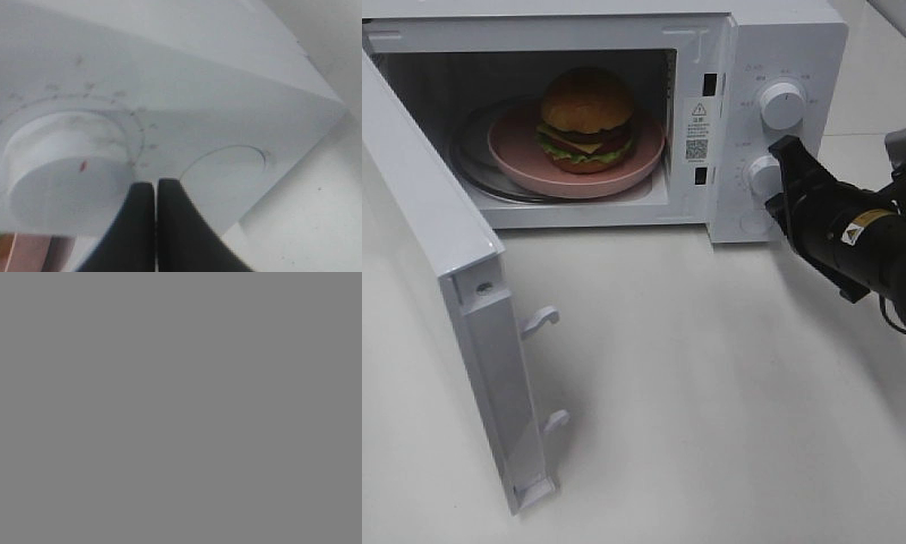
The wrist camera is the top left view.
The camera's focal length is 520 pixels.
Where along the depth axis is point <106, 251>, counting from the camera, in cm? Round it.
about 9 cm
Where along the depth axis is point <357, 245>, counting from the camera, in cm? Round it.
about 21 cm
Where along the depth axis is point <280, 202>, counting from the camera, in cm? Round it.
about 24 cm
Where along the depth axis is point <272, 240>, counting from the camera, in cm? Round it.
about 24 cm
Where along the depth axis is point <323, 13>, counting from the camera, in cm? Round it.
about 24 cm
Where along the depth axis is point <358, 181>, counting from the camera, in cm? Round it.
about 22 cm
